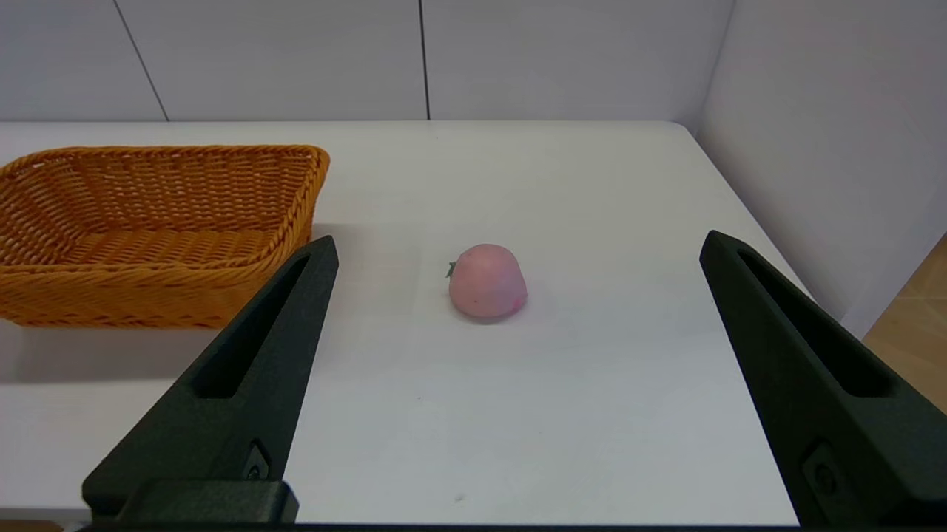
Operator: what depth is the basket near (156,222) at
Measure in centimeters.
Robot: I'd say 47.8 cm.
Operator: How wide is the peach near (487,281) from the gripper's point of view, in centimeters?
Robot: Just about 6.0 cm.
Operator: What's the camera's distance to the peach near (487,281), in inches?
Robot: Depth: 13.9 in.
